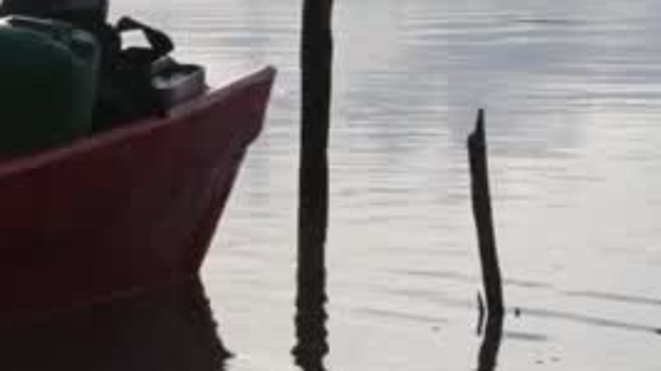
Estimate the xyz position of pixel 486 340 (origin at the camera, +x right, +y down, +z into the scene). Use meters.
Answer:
(0.88, 0.87, 13.76)

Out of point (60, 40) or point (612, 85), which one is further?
point (612, 85)

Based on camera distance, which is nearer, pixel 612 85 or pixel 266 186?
pixel 266 186

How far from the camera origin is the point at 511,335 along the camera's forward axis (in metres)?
13.9

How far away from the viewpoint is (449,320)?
1425cm

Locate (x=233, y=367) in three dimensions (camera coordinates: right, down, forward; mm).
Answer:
(-527, 993, 13281)

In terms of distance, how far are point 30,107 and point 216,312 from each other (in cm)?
226

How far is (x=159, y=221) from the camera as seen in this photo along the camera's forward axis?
14.3 metres

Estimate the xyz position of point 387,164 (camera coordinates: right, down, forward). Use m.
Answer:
(0.48, -0.18, 20.78)

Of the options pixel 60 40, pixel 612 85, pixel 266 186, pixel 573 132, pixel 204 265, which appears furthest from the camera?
pixel 612 85

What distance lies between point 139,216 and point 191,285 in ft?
3.93

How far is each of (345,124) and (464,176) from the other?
405 cm

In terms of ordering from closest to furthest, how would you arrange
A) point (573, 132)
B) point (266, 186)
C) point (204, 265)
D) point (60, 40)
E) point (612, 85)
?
point (60, 40), point (204, 265), point (266, 186), point (573, 132), point (612, 85)

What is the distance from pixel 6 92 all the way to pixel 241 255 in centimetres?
389

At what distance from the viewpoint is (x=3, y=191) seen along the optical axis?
487 inches

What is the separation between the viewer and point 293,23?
35109mm

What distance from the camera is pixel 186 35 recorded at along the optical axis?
108 ft

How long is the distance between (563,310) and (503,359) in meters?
1.34

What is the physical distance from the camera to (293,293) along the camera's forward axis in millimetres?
15103

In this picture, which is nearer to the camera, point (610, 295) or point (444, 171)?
point (610, 295)

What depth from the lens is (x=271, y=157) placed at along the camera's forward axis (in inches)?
831

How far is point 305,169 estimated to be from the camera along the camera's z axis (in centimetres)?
1590

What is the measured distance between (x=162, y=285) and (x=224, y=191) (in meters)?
0.91
